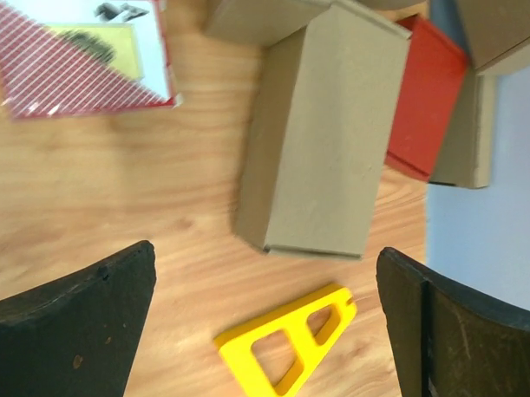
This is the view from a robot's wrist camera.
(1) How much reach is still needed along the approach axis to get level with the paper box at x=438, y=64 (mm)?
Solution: Roughly 245 millimetres ahead of the tips.
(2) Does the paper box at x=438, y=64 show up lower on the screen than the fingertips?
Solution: No.
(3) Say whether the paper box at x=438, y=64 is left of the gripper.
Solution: no
